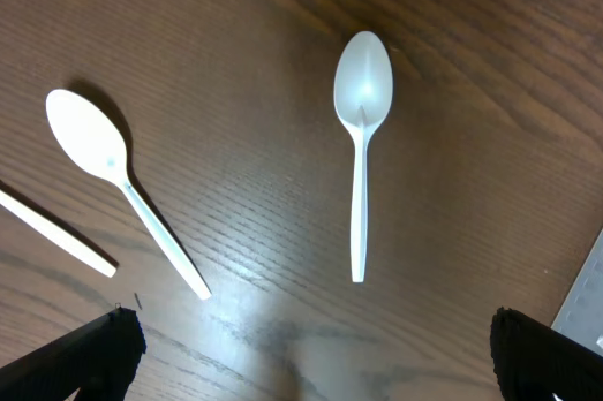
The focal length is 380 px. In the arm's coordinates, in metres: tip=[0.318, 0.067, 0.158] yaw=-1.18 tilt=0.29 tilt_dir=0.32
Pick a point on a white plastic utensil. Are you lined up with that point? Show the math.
White plastic utensil: at (363, 77)
Going straight down, the gripper lands at: (304, 205)
Offset right in the picture ≈ 0.036 m
Offset up in the picture ≈ 0.085 m
Picture right, in the arm's axes = (cos(yaw), sin(yaw)) = (cos(-1.18), sin(-1.18)) = (0.381, -0.925)
Picture up, in the arm's axes = (-sin(yaw), cos(yaw)) = (0.925, 0.381)
Move = offset right × picture right + offset up × picture up = 0.036 × (0.381, -0.925) + 0.085 × (0.925, 0.381) = (0.092, -0.001) m
New position = tip + move = (0.318, 0.067) + (0.092, -0.001) = (0.410, 0.066) m
Distance to move = √(0.092² + (-0.001)²) = 0.092 m
Lined up (within 0.02 m)? 0.092 ≥ 0.02, so no
